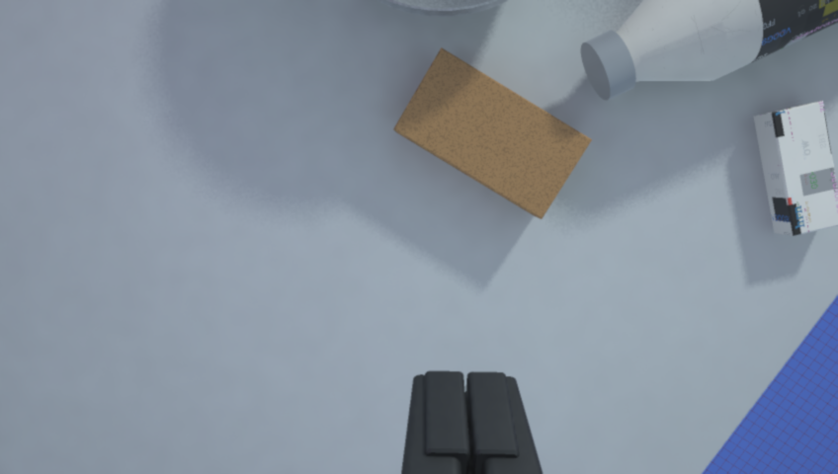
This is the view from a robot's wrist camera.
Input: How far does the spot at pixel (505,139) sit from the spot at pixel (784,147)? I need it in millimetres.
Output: 140mm
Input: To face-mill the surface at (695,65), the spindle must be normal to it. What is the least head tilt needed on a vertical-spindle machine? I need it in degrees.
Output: 56°
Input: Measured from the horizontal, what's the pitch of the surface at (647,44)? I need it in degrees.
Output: 25°
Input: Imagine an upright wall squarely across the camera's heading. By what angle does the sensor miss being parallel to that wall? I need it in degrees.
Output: 83°
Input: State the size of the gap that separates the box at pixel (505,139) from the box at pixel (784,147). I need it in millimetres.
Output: 91mm
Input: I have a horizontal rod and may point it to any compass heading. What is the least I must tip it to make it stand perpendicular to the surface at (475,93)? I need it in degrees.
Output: 90°
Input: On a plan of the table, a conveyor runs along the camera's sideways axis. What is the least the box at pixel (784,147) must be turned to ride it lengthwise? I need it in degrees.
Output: 77°
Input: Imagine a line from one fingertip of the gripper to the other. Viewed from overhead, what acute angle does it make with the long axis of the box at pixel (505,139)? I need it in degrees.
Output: 30°
